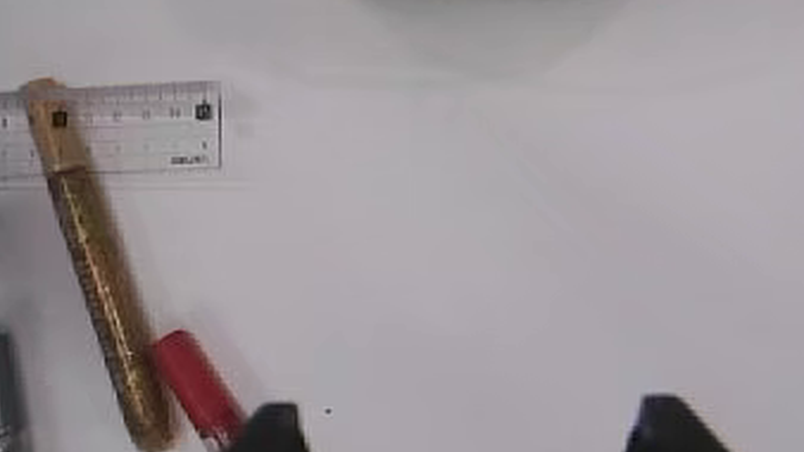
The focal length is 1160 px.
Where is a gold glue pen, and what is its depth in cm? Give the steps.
Pixel: (89, 227)
Endpoints: (40, 82), (162, 450)
Size in pixels = √((162 - 40)² + (450 - 82)²) = 388 px
Physical size ≈ 13.0 cm
Depth = focal length · physical size / size in pixels = 1160 · 13.0 / 388 = 38.9 cm
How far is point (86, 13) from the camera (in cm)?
40.5
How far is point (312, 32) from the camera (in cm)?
40.0
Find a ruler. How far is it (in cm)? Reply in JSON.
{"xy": [158, 132], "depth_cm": 39.9}
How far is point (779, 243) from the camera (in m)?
0.388
